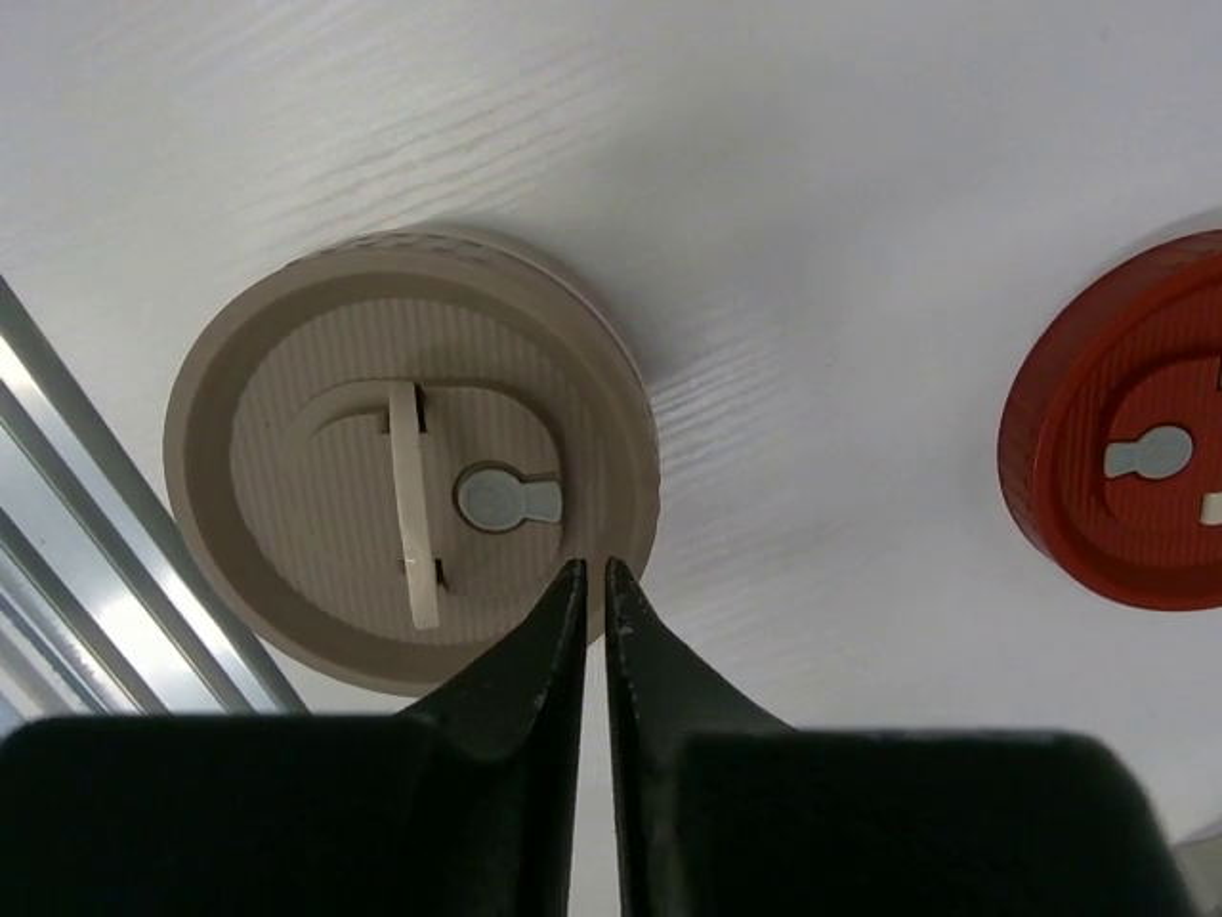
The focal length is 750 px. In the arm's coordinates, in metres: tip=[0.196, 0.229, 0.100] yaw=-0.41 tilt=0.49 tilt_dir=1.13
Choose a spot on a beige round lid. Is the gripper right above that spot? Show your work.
Beige round lid: pixel (409, 425)
Going straight down, the gripper lands at: (592, 502)
Gap right in the image ≈ -0.041 m
Gap up in the image ≈ 0.019 m
Image right, in the arm's axes = (cos(yaw), sin(yaw)) = (cos(-0.41), sin(-0.41)) = (0.917, -0.399)
Image up, in the arm's axes = (-sin(yaw), cos(yaw)) = (0.399, 0.917)
Move = gap right · image right + gap up · image up = -0.041 · (0.917, -0.399) + 0.019 · (0.399, 0.917) = (-0.030, 0.034) m
Goal = tip + move = (0.196, 0.229) + (-0.030, 0.034) = (0.166, 0.263) m
Length of the move = √((-0.030)² + 0.034²) = 0.045 m
Lined up (within 0.02 m)? 0.045 ≥ 0.02, so no
